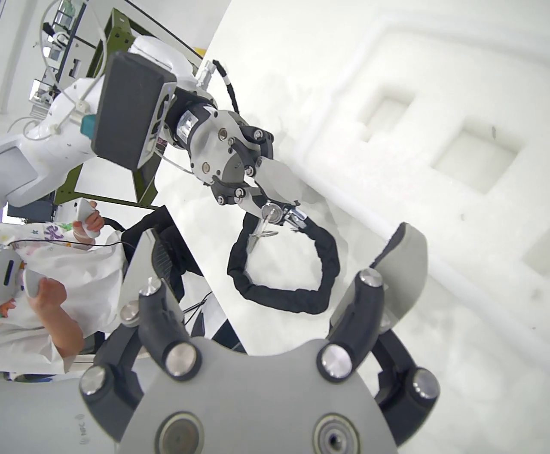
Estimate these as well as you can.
Q1. If I'm looking through this camera, how far away is the point at (432, 326)?
A1. 189 mm

Q2. If I'm looking through this camera, how far away is the point at (416, 436)?
A2. 183 mm

Q3. If I'm looking through this camera, how far away is the point at (79, 407)?
A3. 257 mm

Q4. If I'm looking through this camera, how far away is the point at (344, 149)?
A4. 225 mm

Q5. If I'm looking through this camera, how far away is the point at (451, 273)?
A5. 156 mm

Q6. If I'm looking through this camera, how far away is the point at (175, 151)?
A6. 543 mm

Q7. Please estimate how far the point at (416, 436) lies from the point at (322, 120).
A7. 356 mm

Q8. Looking at this photo, what's the depth of the point at (322, 120)?
A8. 242 mm

